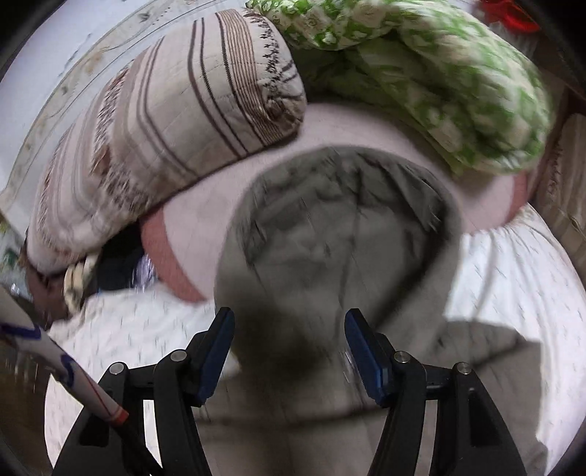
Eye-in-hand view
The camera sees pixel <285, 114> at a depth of 23.6 centimeters.
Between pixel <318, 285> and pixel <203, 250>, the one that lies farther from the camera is pixel <203, 250>.
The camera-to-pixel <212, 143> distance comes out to 24.6 centimeters.
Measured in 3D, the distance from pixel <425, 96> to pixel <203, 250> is 39.3 centimeters.
